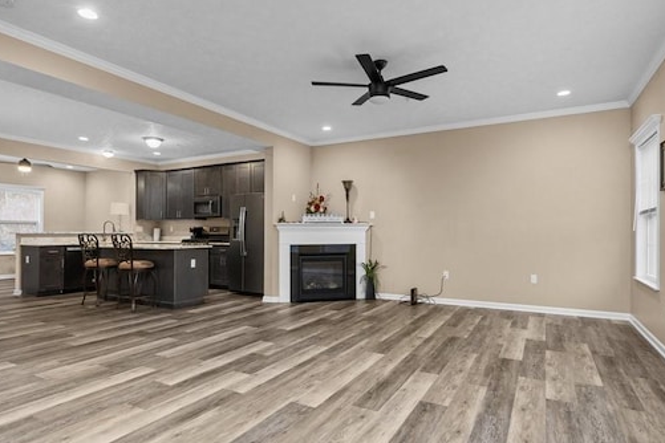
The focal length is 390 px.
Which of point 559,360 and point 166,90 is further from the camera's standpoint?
point 166,90

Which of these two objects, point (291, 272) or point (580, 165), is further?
point (291, 272)

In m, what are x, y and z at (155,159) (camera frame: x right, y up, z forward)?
(-3.88, 1.35, 8.50)

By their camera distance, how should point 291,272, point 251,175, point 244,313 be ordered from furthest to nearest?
point 251,175 → point 291,272 → point 244,313

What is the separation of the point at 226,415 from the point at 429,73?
3.00 m

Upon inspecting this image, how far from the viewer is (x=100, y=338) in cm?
386

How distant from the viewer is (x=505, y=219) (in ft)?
17.5

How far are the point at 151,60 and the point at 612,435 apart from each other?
4438mm

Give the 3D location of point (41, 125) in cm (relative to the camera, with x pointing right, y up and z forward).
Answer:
(-440, 145, 585)

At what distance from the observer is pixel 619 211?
471 centimetres

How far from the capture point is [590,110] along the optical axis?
4.89m

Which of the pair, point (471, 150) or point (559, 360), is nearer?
point (559, 360)

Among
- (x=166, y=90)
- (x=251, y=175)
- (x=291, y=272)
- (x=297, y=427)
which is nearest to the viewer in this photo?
(x=297, y=427)

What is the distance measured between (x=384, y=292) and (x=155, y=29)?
15.2 feet

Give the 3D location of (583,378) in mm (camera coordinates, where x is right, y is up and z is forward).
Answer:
(1858, -1166, 2848)

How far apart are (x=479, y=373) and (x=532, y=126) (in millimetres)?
3693

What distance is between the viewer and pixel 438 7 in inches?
110

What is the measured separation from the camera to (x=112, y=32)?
3.13 metres

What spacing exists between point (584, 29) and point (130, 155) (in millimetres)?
7980

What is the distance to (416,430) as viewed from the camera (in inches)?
82.3

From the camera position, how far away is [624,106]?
4.72 metres

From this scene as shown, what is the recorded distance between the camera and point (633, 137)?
4352 millimetres

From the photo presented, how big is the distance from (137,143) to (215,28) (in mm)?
4723
